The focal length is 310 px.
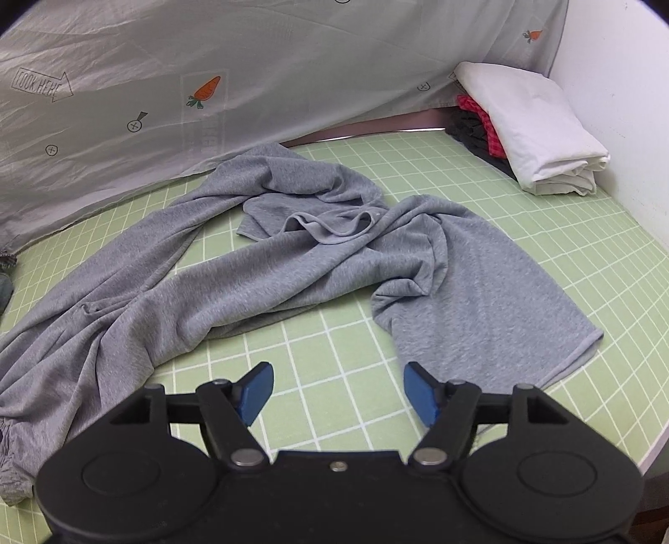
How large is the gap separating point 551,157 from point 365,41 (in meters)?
0.366

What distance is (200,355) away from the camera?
27.2 cm

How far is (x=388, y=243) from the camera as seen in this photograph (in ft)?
1.071

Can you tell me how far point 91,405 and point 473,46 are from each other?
84.2cm

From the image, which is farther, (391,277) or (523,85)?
(523,85)

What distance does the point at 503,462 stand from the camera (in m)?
0.049

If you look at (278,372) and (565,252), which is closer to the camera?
(278,372)

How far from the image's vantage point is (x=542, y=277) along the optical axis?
31.3 cm

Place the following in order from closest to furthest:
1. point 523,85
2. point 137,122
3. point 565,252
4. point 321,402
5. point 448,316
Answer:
1. point 321,402
2. point 448,316
3. point 565,252
4. point 137,122
5. point 523,85

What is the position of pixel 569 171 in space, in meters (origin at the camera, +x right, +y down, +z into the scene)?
(0.386, -0.204, 0.395)

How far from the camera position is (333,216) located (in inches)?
14.41

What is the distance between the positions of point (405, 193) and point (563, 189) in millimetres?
312

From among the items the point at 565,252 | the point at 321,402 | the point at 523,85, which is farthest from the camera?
the point at 523,85

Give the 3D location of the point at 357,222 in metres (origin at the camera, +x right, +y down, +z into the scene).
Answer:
(0.017, -0.076, 0.340)

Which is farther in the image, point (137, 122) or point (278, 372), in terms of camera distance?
point (137, 122)

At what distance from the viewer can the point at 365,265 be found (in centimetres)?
30.3

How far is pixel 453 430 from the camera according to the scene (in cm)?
6.4

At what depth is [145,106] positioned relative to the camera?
373 mm

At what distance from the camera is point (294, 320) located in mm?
295

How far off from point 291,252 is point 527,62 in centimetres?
71.1

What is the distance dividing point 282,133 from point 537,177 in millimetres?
445

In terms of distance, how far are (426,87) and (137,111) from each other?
0.557m

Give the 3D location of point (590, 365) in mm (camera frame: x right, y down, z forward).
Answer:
(263, 78, 245)
